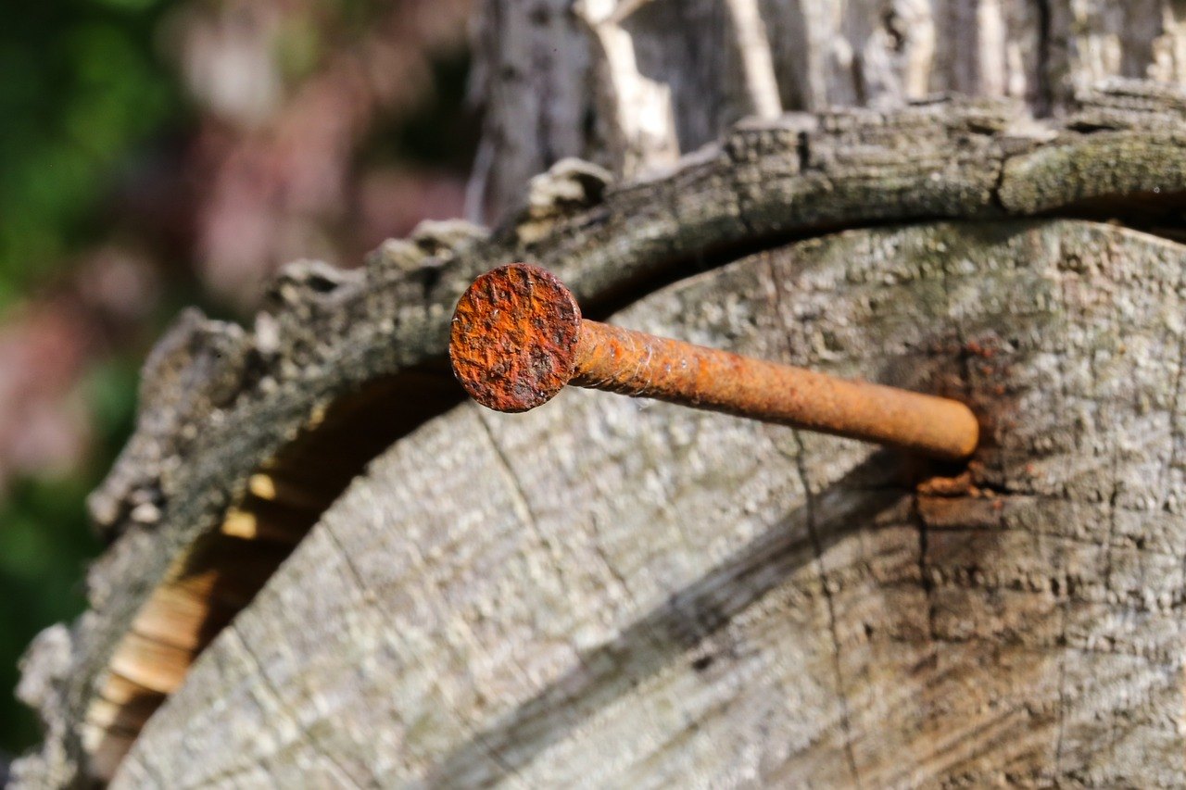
The camera is separated from the rusty nail by 14.1 cm.
